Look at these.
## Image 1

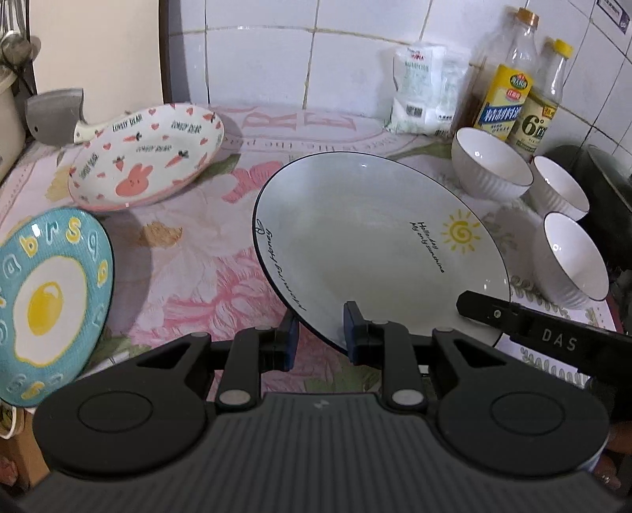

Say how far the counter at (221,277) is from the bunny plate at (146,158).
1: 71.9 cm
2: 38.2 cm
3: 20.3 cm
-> 3: 20.3 cm
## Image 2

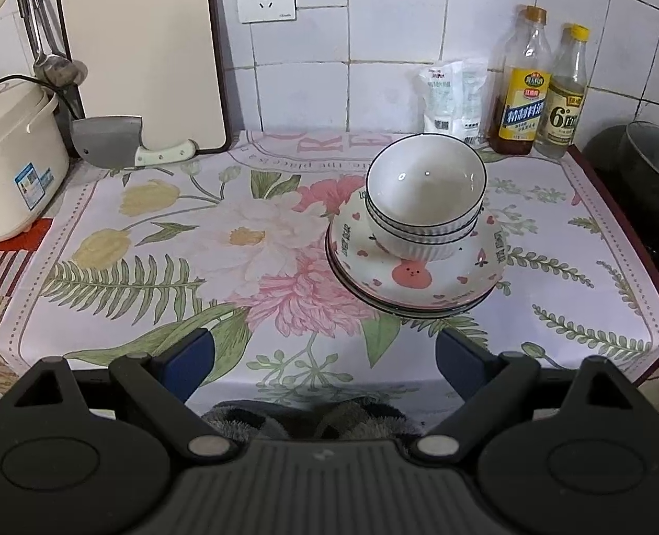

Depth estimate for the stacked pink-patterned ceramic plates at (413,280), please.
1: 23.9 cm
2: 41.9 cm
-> 2: 41.9 cm
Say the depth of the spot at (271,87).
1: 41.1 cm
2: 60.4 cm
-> 2: 60.4 cm
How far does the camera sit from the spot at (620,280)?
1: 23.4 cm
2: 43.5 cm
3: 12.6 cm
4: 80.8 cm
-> 2: 43.5 cm
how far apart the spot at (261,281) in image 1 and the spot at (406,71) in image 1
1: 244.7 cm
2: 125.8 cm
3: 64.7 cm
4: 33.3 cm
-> 4: 33.3 cm
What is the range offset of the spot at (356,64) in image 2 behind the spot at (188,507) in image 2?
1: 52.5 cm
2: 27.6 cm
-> 1: 52.5 cm
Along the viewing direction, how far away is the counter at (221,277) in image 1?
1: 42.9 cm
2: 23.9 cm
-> 2: 23.9 cm
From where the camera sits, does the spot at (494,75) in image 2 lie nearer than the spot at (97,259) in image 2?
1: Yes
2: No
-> 2: No
